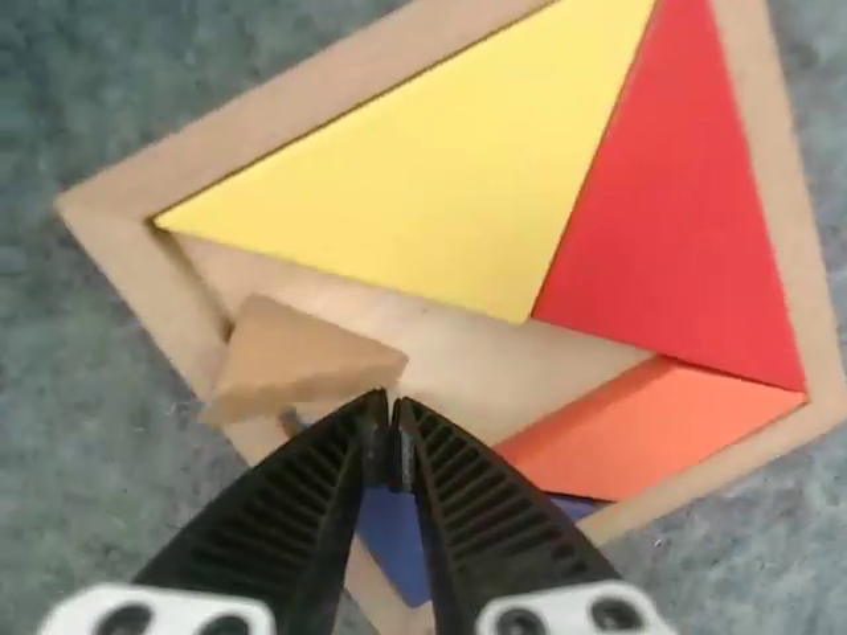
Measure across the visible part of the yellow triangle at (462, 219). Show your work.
Actual size ≈ 5.1 cm
Opposite edges: (393, 90), (516, 320)
Size in pixels = √((516 − 393)² + (320 − 90)²) = 261 px
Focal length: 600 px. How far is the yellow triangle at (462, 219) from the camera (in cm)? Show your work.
Depth = focal length × actual size / size in pixels = 600 × 5.1 / 261 = 11.7 cm
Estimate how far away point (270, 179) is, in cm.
10.5
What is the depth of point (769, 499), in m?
0.174
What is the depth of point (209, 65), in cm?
10.6
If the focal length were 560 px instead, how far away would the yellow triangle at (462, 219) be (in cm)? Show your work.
Depth = focal length × actual size / size in pixels = 560 × 5.1 / 261 = 10.9 cm
